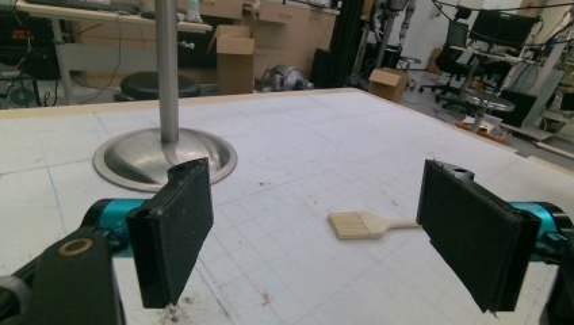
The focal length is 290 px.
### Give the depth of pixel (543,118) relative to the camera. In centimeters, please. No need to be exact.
304

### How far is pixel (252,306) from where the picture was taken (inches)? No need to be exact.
7

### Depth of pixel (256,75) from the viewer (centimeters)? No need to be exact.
292

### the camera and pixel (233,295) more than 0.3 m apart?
No.

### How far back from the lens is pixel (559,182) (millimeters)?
449

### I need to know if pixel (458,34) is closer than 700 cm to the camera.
Yes.

